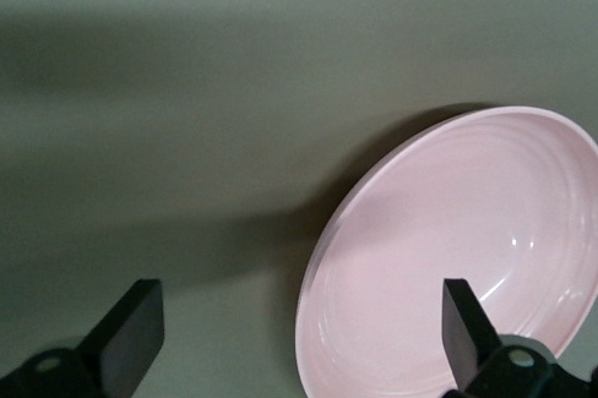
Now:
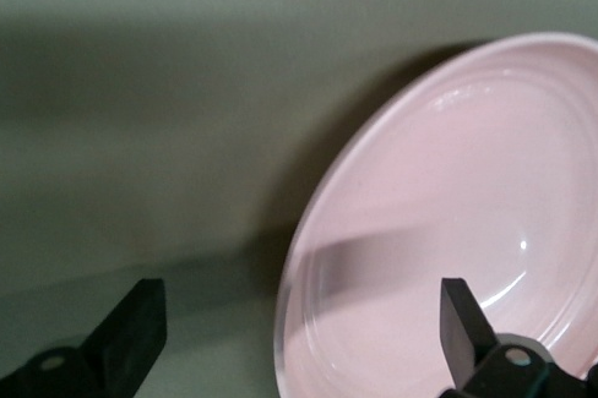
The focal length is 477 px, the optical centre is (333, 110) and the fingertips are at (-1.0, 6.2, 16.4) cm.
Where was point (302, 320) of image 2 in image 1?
[316, 317]
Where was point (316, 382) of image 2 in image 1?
[326, 365]
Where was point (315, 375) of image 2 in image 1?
[325, 358]
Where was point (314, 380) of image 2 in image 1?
[324, 363]
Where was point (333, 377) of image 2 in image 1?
[339, 361]
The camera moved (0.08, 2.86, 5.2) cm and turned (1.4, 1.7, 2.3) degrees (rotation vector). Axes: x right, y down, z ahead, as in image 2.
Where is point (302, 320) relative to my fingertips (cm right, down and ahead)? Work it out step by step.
Same point in image 1: (316, 317)
Lens distortion: small, but the parallax is too slight for a reliable depth
Depth ≈ 17.3 cm
Right of the camera = (x - centre x) × depth / focal length = (302 - 333) × 17.3 / 477 = -1.1 cm
Down from the camera = (y - centre y) × depth / focal length = (320 - 110) × 17.3 / 477 = 7.6 cm
Offset = (right, down, depth) - fingertips = (-1.1, 7.6, 17.3) - (-1.0, 6.2, 16.4) = (-0.1, 1.4, 0.9) cm
Between the fingers? maybe
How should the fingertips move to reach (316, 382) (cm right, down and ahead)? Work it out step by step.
Same point in image 1: (326, 365)
Lens distortion: small
Corrected for the turn = (326, 365) rotated by (-1.4, -1.7, -2.3) degrees = (322, 381)
Disparity in x = 322 - 316 = 6 px, too small to triangulate
Depth ≈ 18.1 cm
Right of the camera = (x - centre x) × depth / focal length = (316 - 333) × 18.1 / 477 = -0.6 cm
Down from the camera = (y - centre y) × depth / focal length = (382 - 110) × 18.1 / 477 = 10.3 cm
Offset = (right, down, depth) - fingertips = (-0.6, 10.3, 18.1) - (-1.0, 6.2, 16.4) = (0.4, 4.1, 1.7) cm
Between the fingers? no
